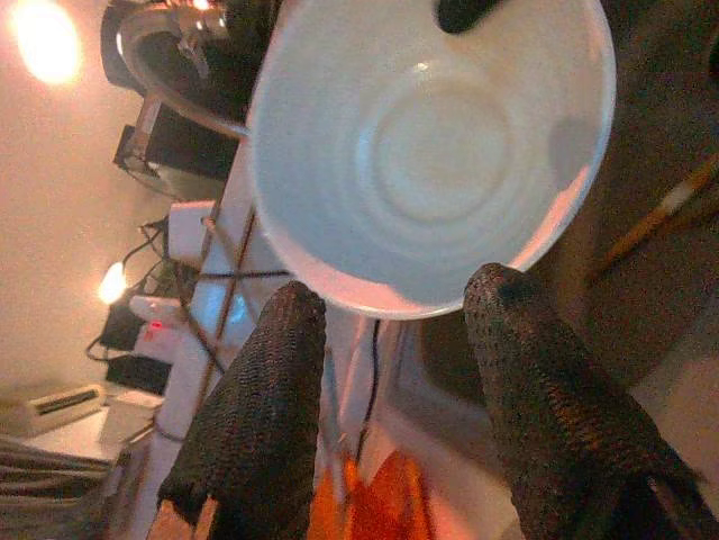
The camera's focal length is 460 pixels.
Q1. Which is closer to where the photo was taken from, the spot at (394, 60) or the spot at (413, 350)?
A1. the spot at (394, 60)

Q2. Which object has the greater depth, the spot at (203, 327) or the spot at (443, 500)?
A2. the spot at (203, 327)

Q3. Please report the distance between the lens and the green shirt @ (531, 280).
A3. no green shirt visible

